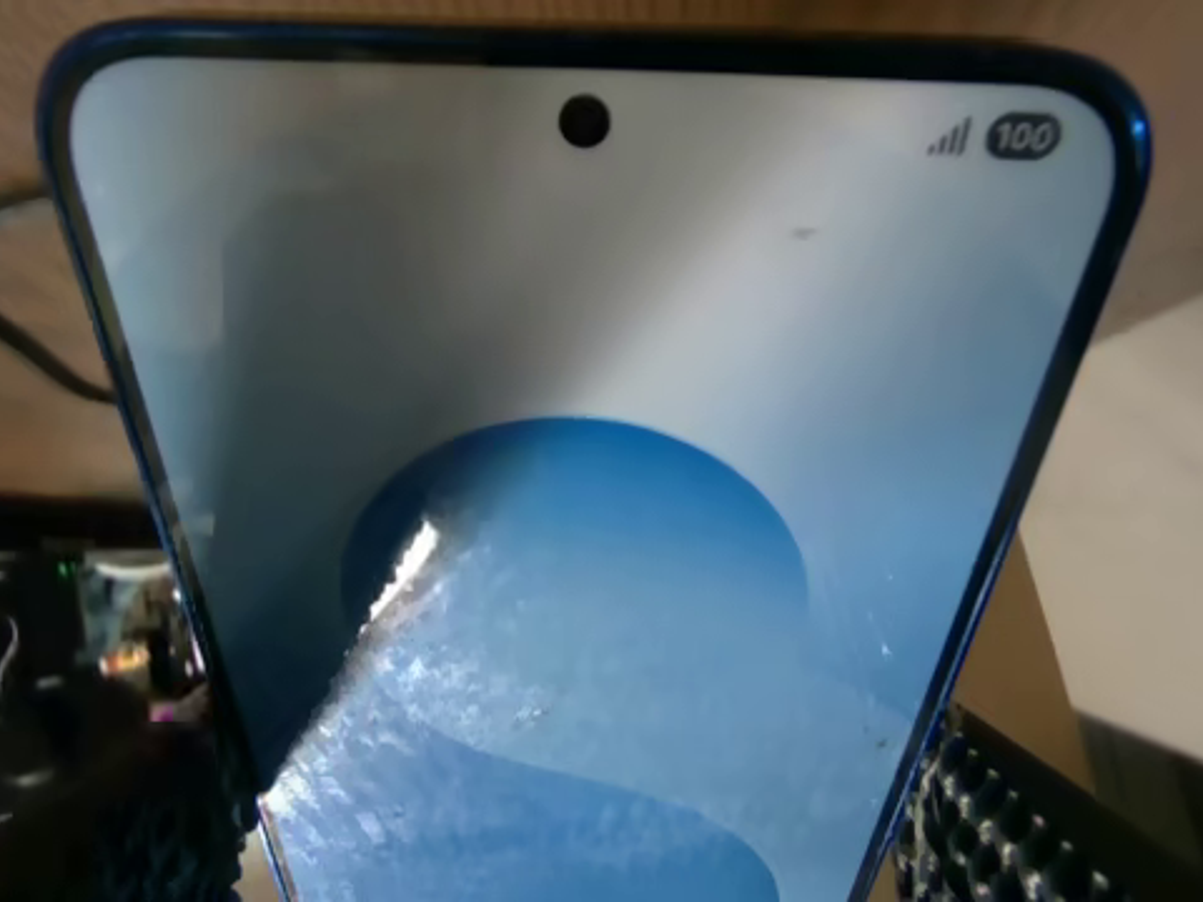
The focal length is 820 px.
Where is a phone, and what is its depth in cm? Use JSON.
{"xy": [600, 314], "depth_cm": 6.6}
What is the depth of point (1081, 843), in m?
0.07
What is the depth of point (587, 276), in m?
0.06
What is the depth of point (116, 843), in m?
0.07
